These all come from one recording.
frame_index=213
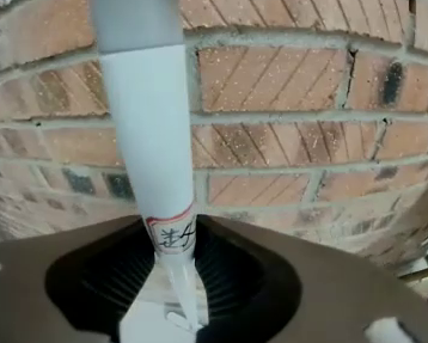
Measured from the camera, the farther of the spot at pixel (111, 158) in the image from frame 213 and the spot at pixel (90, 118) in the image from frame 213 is the spot at pixel (111, 158) in the image from frame 213.
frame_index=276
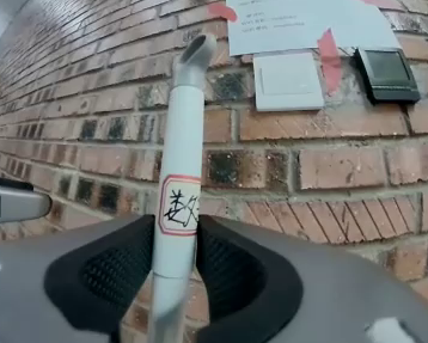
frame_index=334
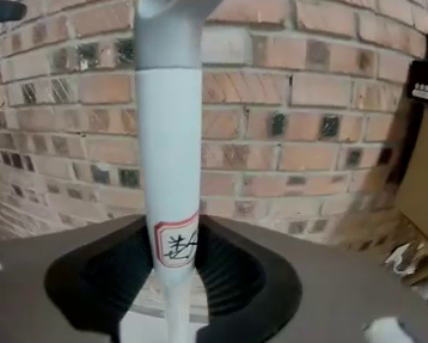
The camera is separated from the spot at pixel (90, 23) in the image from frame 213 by 8 centimetres.
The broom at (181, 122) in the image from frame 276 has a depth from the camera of 10 centimetres.
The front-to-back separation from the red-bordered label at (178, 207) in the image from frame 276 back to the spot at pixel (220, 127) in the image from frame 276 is 14 centimetres.
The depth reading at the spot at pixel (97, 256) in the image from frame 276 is 6 centimetres.
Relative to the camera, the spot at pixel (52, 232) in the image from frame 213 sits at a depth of 34 centimetres.
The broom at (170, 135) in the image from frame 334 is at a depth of 6 centimetres.
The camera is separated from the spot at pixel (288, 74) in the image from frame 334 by 25 centimetres.
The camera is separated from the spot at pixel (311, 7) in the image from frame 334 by 20 centimetres.
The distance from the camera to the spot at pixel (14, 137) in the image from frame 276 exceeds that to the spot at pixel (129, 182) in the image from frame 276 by 13 centimetres.
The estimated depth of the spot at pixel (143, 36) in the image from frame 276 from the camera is 30 centimetres.
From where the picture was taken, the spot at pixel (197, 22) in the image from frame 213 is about 9 centimetres away.
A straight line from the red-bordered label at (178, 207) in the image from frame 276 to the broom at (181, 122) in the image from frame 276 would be 5 centimetres long.
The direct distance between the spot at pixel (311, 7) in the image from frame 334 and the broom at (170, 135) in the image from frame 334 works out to 31 centimetres.
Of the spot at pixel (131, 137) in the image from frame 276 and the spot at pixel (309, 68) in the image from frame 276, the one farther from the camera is the spot at pixel (131, 137) in the image from frame 276.
